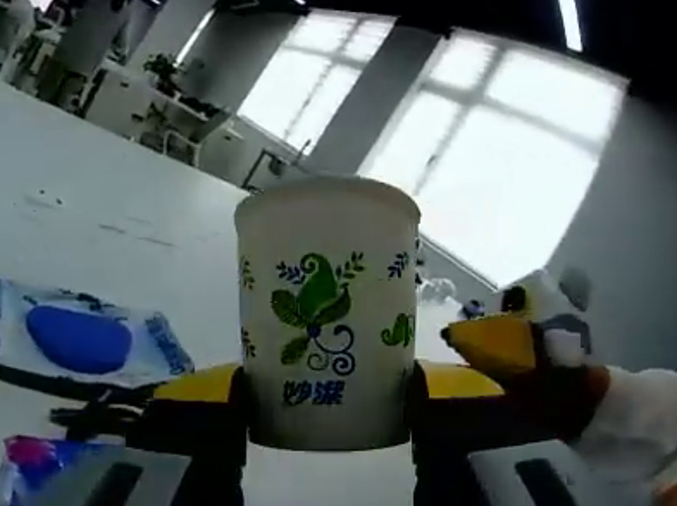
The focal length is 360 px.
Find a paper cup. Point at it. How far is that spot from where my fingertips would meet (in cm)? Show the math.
Where the fingertips would meet: pixel (322, 347), depth ≈ 12.4 cm
Paper cup: pixel (324, 243), depth ≈ 9.8 cm
Forward = object depth - fingertip depth = 9.8 - 12.4 = -2.6 cm
Right of the fingertips ≈ 0.1 cm
Down from the fingertips ≈ -4.1 cm
Distance = √(forward² + right² + down²) = √((-2.6)² + 0.1² + (-4.1)²) = 4.9 cm
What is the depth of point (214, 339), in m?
0.412
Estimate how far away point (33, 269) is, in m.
0.292
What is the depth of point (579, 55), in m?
2.167
